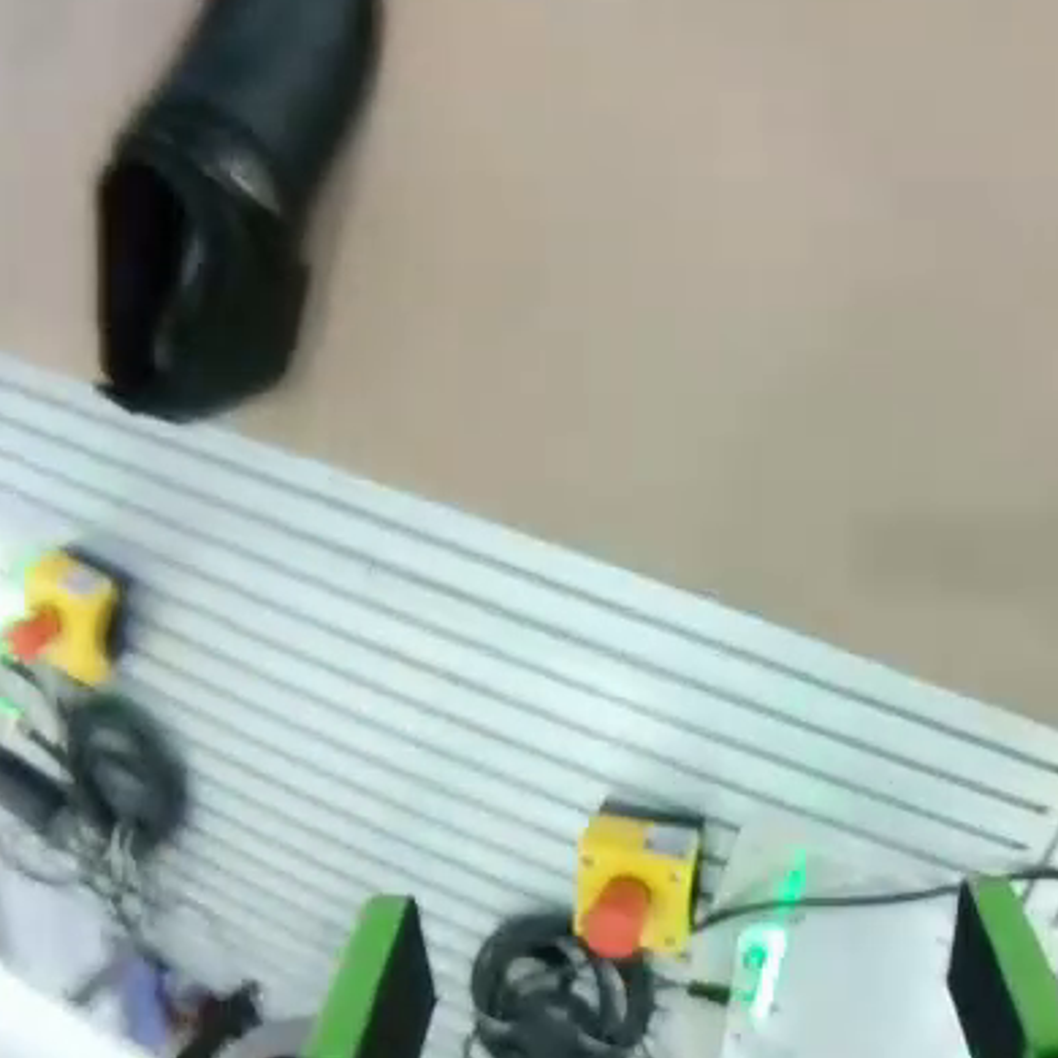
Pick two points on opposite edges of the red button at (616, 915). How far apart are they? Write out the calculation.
Actual size ≈ 5.0 cm
Edges: (606, 954), (626, 878)
Size in the image = sqrt((626 - 606)^2 + (954 - 878)^2) = 79 px
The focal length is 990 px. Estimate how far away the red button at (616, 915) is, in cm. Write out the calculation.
Distance from the camera = focal length * actual size / size in the image = 990 * 5.0 / 79 = 62.7 cm
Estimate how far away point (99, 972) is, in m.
0.898
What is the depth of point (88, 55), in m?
0.410
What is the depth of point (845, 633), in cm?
44.1
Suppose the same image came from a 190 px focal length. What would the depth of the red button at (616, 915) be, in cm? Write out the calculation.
Distance from the camera = focal length * actual size / size in the image = 190 * 5.0 / 79 = 12.0 cm
